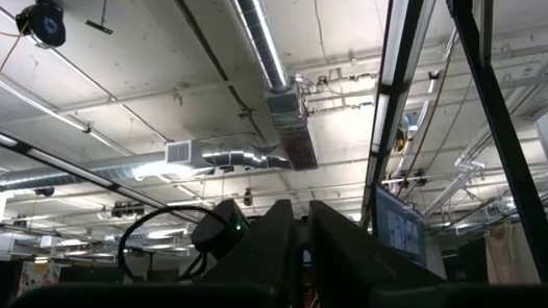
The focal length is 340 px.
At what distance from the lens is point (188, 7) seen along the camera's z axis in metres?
2.049

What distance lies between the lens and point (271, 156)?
3.366 metres

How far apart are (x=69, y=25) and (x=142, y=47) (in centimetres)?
44.4

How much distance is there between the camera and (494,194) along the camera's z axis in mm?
4425

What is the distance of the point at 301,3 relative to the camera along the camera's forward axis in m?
2.033

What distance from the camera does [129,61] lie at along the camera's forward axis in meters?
2.407

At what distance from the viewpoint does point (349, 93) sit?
275.1 centimetres

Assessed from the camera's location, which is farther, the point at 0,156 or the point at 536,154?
the point at 536,154

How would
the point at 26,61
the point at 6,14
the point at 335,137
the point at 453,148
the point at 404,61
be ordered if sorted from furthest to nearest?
the point at 453,148, the point at 335,137, the point at 26,61, the point at 6,14, the point at 404,61

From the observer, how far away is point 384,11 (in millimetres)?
2120

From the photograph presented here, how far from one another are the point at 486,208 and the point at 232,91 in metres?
3.839

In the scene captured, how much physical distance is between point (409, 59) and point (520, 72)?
1.475 m

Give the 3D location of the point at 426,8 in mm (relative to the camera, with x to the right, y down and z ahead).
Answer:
(700, -668, 1550)

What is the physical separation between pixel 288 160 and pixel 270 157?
8.10 inches

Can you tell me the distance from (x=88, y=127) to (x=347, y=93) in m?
2.330

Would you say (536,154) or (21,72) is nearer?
(21,72)

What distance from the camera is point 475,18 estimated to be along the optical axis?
2.692ft

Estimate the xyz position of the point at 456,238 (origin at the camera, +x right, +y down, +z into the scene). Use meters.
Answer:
(2.537, 1.179, 4.686)

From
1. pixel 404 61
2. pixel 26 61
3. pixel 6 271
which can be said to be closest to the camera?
pixel 404 61

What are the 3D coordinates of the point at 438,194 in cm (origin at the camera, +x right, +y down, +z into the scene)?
(217.8, 53.3, 449.1)

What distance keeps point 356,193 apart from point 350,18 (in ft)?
9.447

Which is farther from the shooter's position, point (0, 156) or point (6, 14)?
point (0, 156)

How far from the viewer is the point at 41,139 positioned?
10.480 feet
